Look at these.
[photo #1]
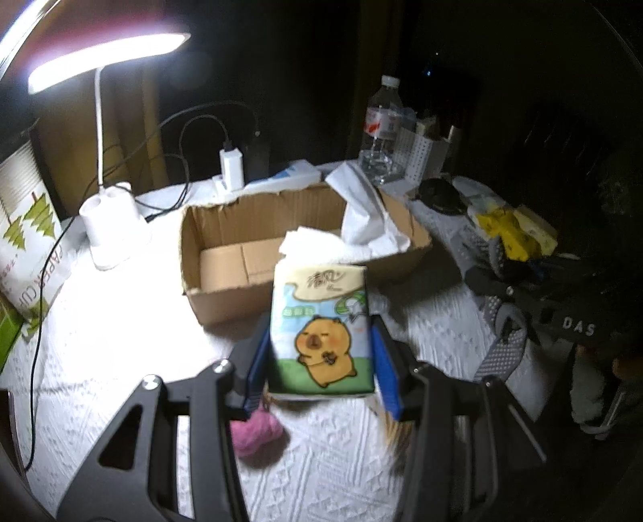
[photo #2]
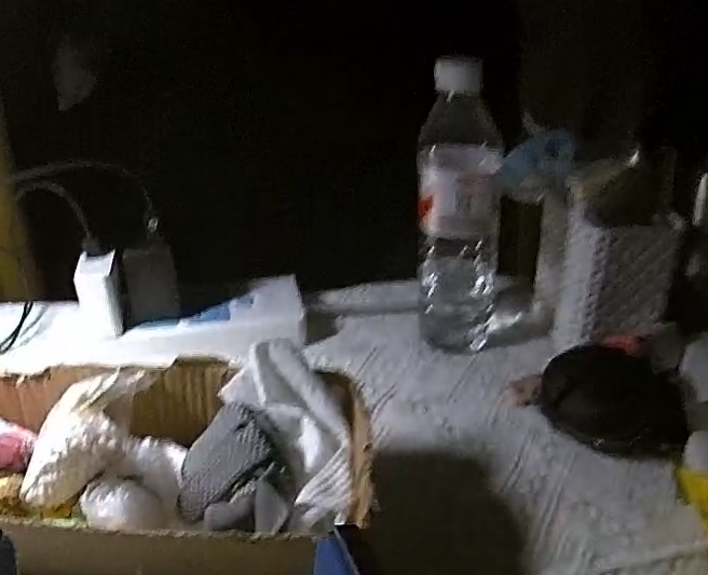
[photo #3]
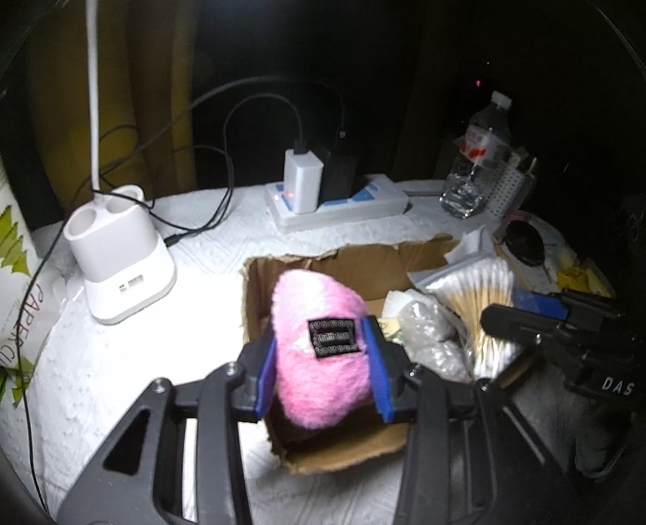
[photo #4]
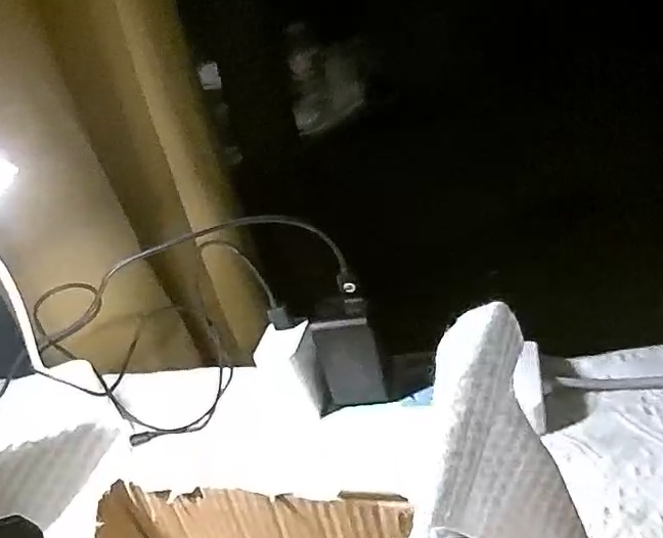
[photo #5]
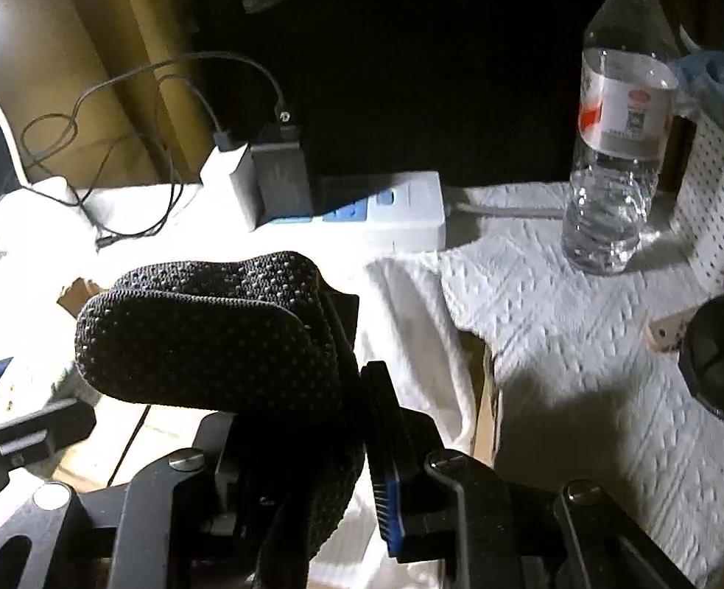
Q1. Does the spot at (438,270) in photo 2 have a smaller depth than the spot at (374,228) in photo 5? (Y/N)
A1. N

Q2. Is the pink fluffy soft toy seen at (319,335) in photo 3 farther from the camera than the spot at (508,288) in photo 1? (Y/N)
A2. N

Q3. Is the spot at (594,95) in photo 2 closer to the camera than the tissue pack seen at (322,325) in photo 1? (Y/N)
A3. N

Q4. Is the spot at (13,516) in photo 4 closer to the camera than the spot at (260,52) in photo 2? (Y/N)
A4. Y

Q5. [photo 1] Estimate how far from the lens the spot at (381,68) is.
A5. about 0.758 m

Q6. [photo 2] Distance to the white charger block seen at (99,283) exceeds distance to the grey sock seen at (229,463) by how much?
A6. about 0.125 m

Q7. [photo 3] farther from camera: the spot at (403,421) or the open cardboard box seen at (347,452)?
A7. the open cardboard box seen at (347,452)

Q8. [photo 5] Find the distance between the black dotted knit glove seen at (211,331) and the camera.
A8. about 0.080 m

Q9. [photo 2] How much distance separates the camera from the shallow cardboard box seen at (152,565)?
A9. about 0.300 m

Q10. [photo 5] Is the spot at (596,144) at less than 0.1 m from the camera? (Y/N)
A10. N

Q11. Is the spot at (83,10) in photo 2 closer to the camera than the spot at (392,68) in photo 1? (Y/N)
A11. Y

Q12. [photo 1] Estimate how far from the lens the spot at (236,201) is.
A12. about 0.272 m

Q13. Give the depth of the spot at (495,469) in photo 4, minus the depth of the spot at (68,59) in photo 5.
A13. -0.245 m

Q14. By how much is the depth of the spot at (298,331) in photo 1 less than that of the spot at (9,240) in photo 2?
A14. 0.568 m

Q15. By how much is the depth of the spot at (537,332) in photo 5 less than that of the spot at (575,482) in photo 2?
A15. 0.128 m

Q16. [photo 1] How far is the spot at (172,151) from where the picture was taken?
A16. about 0.464 m

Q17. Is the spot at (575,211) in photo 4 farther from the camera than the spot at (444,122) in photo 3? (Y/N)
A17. N

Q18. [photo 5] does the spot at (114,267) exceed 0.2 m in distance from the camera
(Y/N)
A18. Y

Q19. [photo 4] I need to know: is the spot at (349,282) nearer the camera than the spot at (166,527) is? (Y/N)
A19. N

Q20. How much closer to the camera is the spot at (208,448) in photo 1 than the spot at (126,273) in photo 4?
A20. 0.581 m

